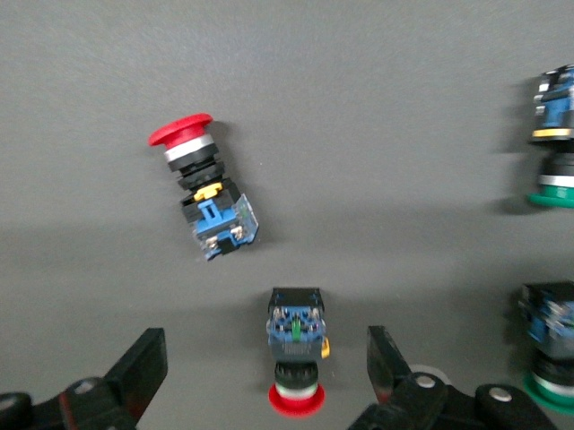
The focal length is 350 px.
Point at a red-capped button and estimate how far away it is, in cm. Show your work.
Location: (186, 129)
Edge pixels: (149, 144), (212, 118)
Size in pixels = √((212 - 149)² + (144 - 118)²) = 68 px
True size ≈ 3.7 cm
Depth = focal length · true size / size in pixels = 350 · 3.7 / 68 = 19.0 cm
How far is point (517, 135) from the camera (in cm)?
21.0
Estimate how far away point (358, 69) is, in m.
0.204
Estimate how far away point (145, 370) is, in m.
0.130
